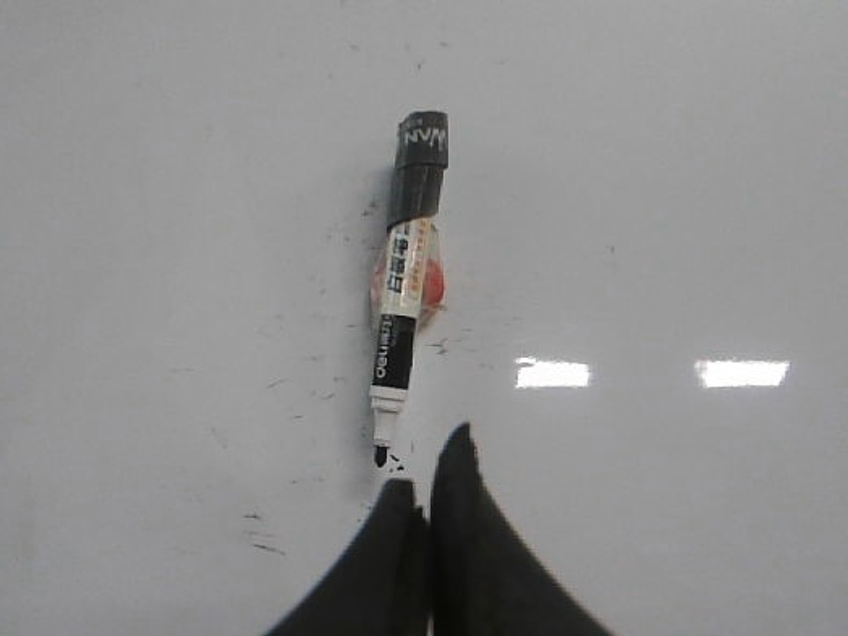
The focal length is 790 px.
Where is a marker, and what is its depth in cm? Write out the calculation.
Location: (423, 157)
Edge pixels: (386, 459), (426, 112)
Apparent size = √((426 − 386)² + (459 − 112)²) = 349 px
Actual size ≈ 13.9 cm
Distance = focal length × actual size ÷ apparent size = 790 × 13.9 ÷ 349 = 31.5 cm
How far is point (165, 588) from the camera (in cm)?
32.4
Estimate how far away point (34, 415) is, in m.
0.333
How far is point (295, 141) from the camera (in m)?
0.340
